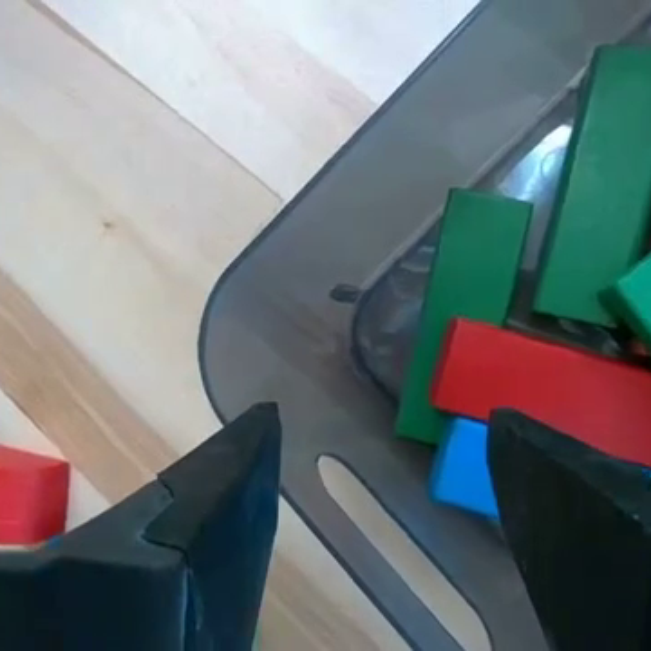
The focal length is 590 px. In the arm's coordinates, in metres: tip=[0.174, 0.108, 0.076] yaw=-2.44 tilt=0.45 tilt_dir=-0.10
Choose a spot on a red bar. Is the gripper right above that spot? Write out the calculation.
Red bar: pixel (568, 393)
Spot straight below the gripper: (429, 392)
Gap right in the picture ≈ 0.035 m
Gap up in the picture ≈ 0.000 m
Picture right, in the arm's axes = (cos(yaw), sin(yaw)) = (cos(-2.44), sin(-2.44)) = (-0.764, -0.645)
Picture up, in the arm's axes = (-sin(yaw), cos(yaw)) = (0.645, -0.764)
Move = gap right · picture right + gap up · picture up = 0.035 · (-0.764, -0.645) + 0.000 · (0.645, -0.764) = (-0.027, -0.023) m
New position = tip + move = (0.174, 0.108) + (-0.027, -0.023) = (0.147, 0.085) m
Length of the move = √((-0.027)² + (-0.023)²) = 0.035 m
Lined up (within 0.02 m)? 0.035 ≥ 0.02, so no
